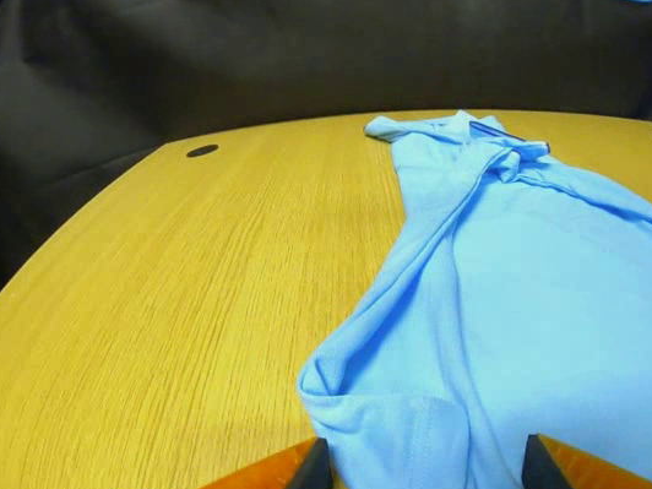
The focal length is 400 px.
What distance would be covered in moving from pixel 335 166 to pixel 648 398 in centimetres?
38.3

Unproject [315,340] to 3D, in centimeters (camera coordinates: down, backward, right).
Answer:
(5.6, -20.0, -0.7)

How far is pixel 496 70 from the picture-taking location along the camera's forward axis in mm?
587

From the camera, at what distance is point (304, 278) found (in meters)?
0.25

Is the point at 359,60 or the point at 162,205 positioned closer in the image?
the point at 162,205

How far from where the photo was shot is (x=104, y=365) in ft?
0.67

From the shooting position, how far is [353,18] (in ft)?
1.83

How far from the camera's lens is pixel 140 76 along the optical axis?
0.62 metres

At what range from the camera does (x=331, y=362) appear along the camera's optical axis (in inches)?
6.79

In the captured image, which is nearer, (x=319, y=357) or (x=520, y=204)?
(x=319, y=357)

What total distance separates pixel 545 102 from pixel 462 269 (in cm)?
59.2

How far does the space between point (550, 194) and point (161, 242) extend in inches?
13.64

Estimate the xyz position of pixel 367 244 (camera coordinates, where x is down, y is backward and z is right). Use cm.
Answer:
(0.0, -27.5, 2.9)

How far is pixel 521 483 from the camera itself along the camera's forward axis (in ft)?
0.35

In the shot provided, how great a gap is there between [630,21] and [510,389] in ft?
2.67

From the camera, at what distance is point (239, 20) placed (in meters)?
0.57

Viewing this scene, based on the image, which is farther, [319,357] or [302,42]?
[302,42]
